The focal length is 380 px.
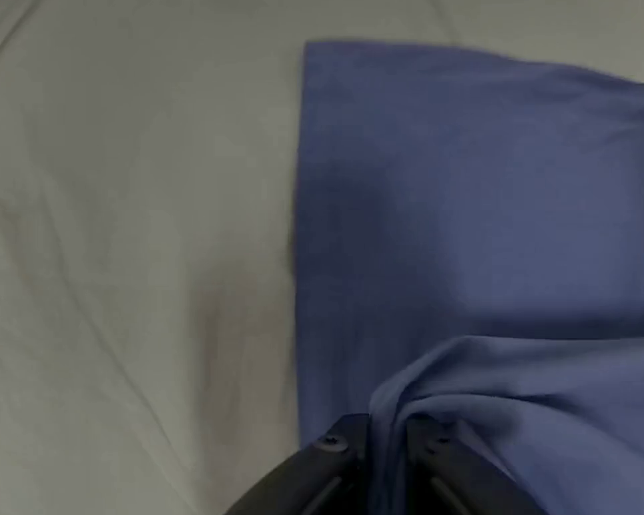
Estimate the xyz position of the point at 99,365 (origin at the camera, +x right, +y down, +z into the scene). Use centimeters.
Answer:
(-10.3, 4.8, 15.2)

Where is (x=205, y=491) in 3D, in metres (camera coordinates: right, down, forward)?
(-0.050, 0.092, 0.130)

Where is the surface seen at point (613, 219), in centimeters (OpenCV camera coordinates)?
(16.4, -2.2, 17.1)

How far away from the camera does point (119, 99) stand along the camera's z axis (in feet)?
0.717

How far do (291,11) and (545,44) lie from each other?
0.203 meters

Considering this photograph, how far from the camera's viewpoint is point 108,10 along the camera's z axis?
0.276m

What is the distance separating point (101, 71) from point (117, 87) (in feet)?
0.113

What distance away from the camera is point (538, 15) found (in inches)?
10.09

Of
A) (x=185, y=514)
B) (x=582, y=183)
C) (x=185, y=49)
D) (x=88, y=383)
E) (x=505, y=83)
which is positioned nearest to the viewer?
(x=185, y=514)

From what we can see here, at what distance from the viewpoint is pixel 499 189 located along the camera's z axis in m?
0.176

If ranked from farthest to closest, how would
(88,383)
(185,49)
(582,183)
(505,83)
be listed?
(185,49), (505,83), (582,183), (88,383)

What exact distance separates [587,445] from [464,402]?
0.227 feet

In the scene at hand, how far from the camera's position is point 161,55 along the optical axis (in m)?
0.235

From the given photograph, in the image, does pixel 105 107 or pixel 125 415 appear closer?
pixel 125 415

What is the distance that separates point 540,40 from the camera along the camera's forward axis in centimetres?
23.8

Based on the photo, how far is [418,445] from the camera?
84 mm

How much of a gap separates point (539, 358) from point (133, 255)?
19.2 cm

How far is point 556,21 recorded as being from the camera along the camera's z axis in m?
0.254

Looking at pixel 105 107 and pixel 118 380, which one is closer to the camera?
pixel 118 380

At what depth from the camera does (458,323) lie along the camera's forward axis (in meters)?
0.152

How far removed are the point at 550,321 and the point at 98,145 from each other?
26.6cm

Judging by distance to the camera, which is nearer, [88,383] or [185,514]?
[185,514]

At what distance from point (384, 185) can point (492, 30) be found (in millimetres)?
184
